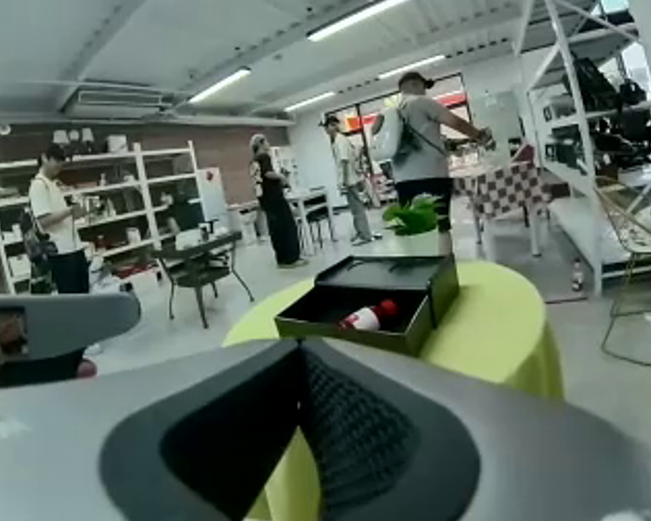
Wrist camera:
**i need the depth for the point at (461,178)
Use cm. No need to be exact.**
Roughly 206 centimeters from the viewpoint.

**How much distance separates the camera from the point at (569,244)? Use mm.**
2198 millimeters, roughly.

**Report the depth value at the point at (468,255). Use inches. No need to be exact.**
Roughly 101 inches.

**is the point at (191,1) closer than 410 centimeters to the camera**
yes

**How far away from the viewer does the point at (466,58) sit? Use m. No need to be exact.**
4.11 meters or so.

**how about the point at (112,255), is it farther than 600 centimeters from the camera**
no

